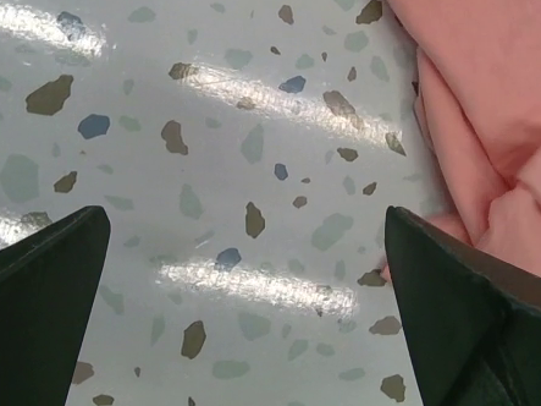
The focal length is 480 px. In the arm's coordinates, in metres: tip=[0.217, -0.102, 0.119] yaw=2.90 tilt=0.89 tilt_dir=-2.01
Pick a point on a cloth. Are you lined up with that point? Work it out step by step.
Cloth: pixel (535, 104)
Spot straight below the gripper: (201, 189)
Gap right in the picture ≈ 0.188 m
Gap up in the picture ≈ 0.048 m
Picture right, in the arm's axes = (cos(yaw), sin(yaw)) = (cos(2.90), sin(2.90)) = (-0.971, 0.239)
Picture up, in the arm's axes = (-sin(yaw), cos(yaw)) = (-0.239, -0.971)
Move = gap right · picture right + gap up · picture up = 0.188 · (-0.971, 0.239) + 0.048 · (-0.239, -0.971) = (-0.194, -0.002) m
Target = tip + move = (0.217, -0.102) + (-0.194, -0.002) = (0.023, -0.104) m
Distance to move = √((-0.194)² + (-0.002)²) = 0.194 m
Lined up (within 0.02 m)? 0.194 ≥ 0.02, so no
